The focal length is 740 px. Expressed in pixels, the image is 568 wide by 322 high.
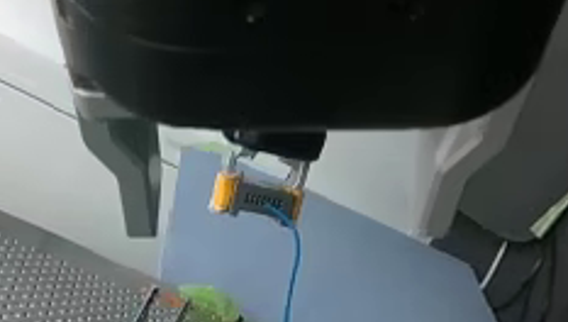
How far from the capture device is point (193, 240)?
3.688 ft

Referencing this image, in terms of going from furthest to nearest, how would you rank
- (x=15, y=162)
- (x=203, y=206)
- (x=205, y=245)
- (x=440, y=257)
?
(x=440, y=257), (x=15, y=162), (x=203, y=206), (x=205, y=245)

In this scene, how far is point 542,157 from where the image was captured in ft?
4.605

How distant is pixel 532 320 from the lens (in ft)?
4.360

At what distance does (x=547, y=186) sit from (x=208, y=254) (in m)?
0.663

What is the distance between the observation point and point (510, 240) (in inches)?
56.29

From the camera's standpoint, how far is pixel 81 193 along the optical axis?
1342mm

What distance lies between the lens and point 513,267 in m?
1.434

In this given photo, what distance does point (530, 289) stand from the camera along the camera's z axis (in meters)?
1.369

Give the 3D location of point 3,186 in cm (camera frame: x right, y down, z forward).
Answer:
(-51.0, 4.6, 131.6)

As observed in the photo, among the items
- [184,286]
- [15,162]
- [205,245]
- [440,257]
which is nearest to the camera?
[184,286]

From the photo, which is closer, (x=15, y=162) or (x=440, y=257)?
(x=15, y=162)

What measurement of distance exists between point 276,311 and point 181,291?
0.206 m

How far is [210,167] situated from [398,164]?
0.490m

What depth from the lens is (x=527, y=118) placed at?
142.1 centimetres

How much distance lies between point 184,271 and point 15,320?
381mm

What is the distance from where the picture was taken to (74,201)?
1.343 m

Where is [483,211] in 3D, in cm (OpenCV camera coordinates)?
(38.3, 9.7, 145.7)

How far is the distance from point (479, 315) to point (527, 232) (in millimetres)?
181

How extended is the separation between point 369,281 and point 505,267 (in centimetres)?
32.4

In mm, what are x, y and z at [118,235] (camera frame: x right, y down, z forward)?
(-312, 140, 1374)

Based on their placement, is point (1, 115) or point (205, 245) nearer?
point (205, 245)
